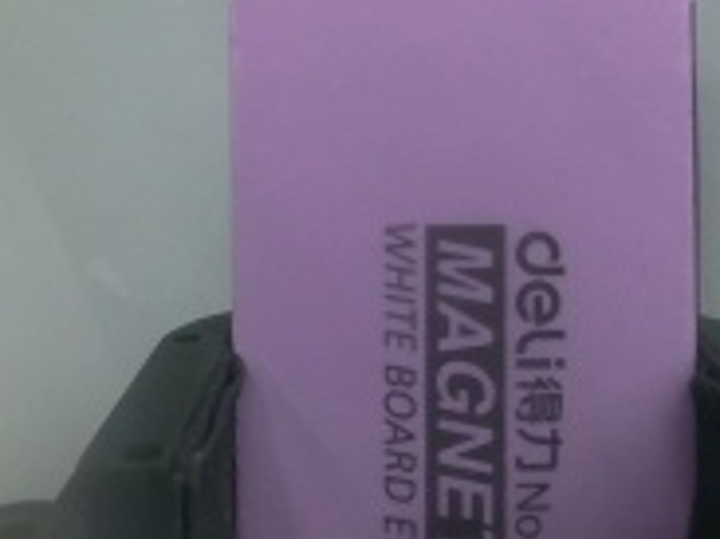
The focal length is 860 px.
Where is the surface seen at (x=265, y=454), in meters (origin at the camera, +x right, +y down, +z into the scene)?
(-0.010, 0.019, 0.088)

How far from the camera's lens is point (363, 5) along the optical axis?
0.090 meters

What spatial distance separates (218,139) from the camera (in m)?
0.157

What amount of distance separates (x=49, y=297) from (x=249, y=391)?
4.30 inches

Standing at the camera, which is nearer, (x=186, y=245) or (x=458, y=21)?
(x=458, y=21)

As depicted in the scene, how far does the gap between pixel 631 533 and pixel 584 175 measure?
0.036 metres

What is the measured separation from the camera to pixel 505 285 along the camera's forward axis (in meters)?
0.087

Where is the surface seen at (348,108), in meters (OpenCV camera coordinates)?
(-0.001, -0.016, 0.089)

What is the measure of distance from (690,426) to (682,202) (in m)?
0.023

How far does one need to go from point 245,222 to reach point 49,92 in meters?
0.116

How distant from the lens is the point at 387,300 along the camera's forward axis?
0.088 m

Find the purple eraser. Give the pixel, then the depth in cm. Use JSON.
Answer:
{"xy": [462, 344], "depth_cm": 8.7}

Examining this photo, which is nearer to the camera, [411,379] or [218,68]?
[411,379]

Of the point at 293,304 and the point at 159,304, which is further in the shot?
the point at 159,304

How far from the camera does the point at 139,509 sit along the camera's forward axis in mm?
69

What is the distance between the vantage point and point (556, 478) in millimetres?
85

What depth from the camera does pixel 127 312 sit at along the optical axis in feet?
0.553

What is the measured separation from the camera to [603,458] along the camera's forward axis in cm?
8.5
